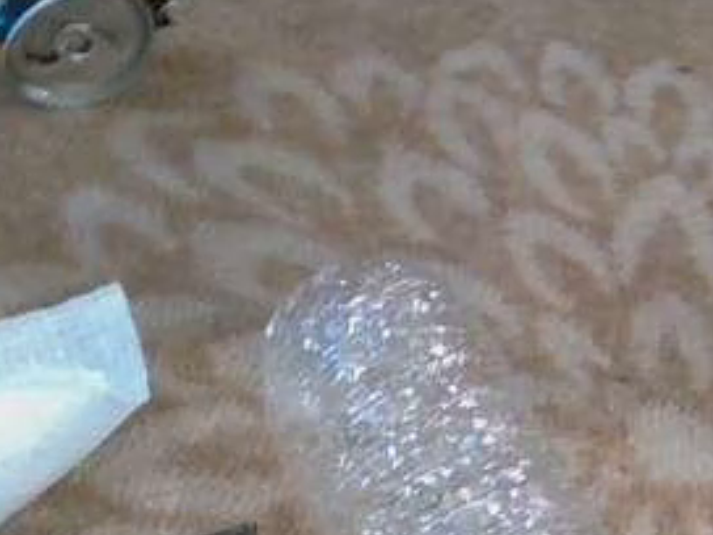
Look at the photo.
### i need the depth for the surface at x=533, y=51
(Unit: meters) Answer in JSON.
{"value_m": 0.457}

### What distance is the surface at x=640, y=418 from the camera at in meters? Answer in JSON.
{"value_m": 0.319}

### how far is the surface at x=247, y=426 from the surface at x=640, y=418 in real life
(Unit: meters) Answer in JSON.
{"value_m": 0.123}

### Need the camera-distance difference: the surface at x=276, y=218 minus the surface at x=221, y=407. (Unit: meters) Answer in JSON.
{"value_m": 0.061}

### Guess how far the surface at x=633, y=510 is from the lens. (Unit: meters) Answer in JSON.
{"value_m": 0.294}

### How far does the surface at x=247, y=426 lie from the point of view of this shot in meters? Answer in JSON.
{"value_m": 0.295}

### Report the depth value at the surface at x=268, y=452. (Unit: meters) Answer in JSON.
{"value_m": 0.289}

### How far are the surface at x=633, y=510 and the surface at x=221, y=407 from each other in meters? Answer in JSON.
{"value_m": 0.123}

